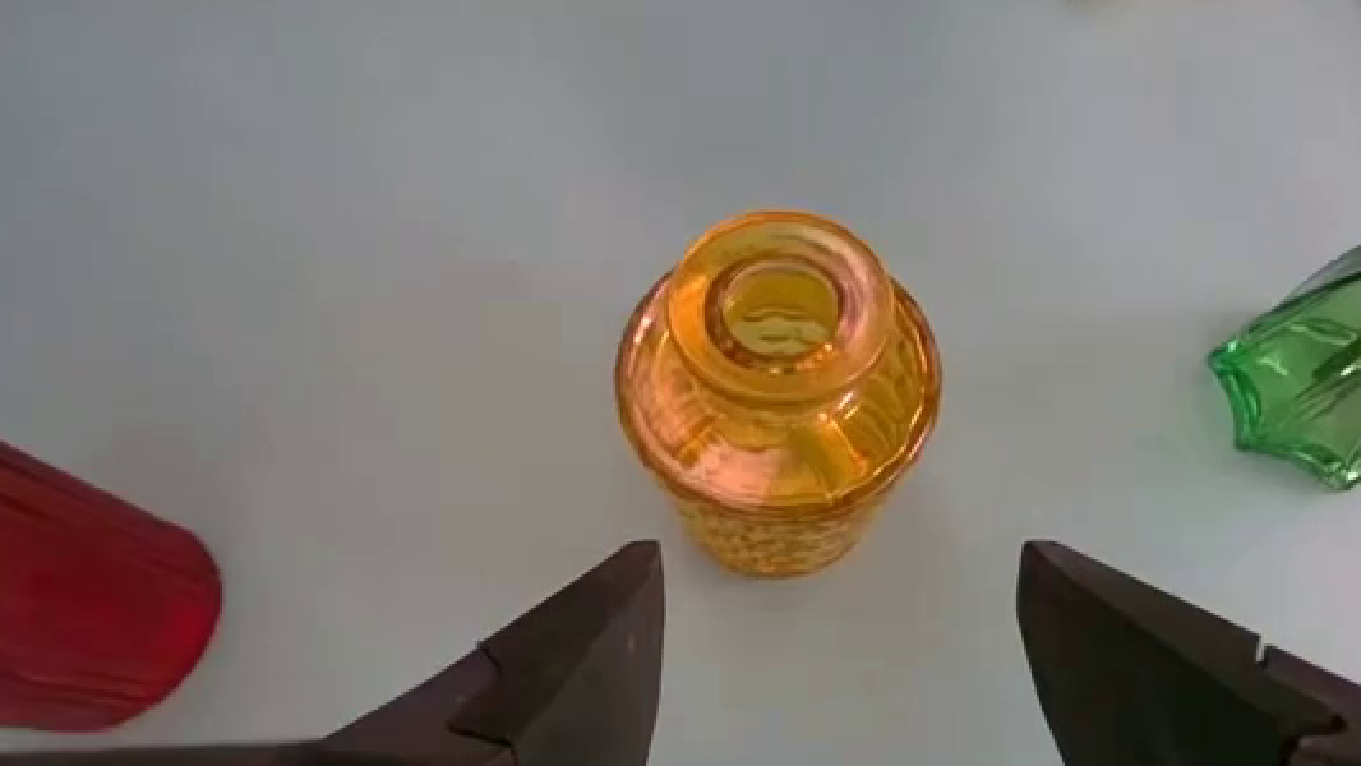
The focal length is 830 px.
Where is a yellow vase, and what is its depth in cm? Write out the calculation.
Pixel: (777, 391)
Opposite edges: (664, 276), (882, 494)
Apparent size = sqrt((882 - 664)^2 + (494 - 276)^2) = 308 px
Real size: about 6.3 cm
Distance = focal length * real size / apparent size = 830 * 6.3 / 308 = 17.0 cm
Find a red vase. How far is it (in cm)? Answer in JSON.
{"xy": [65, 601], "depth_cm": 18.5}
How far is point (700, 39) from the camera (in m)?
0.327
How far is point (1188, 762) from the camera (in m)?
0.070
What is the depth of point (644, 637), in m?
0.089
